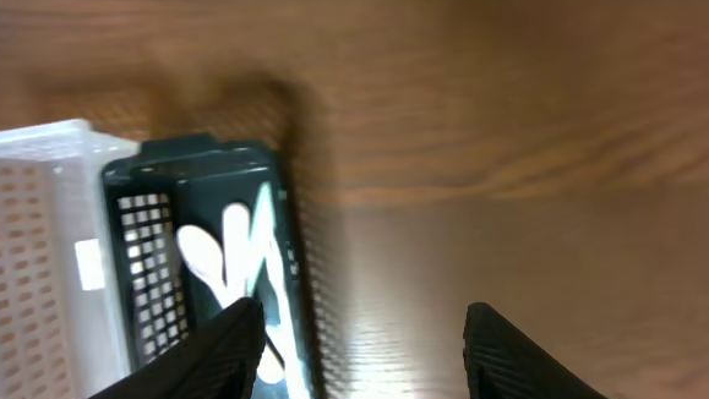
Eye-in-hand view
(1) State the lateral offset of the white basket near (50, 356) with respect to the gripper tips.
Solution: 27.0 cm left
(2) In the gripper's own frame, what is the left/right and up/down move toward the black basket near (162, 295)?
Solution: 16.3 cm left / 14.4 cm down
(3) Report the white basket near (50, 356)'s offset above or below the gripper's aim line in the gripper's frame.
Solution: 20.6 cm down
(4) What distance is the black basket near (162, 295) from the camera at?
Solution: about 32.1 cm
